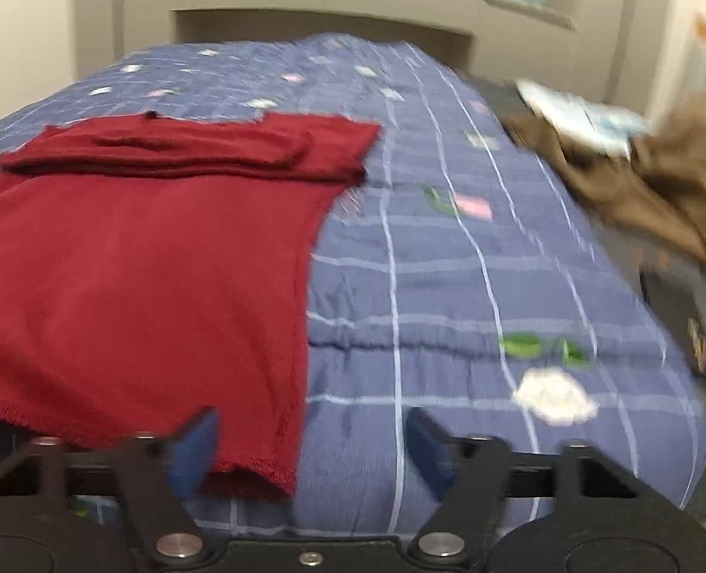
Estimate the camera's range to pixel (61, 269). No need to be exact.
The depth is 0.25 m.
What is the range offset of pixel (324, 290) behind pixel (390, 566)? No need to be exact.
About 0.24 m.
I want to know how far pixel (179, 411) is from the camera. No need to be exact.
Estimated at 0.18 m.
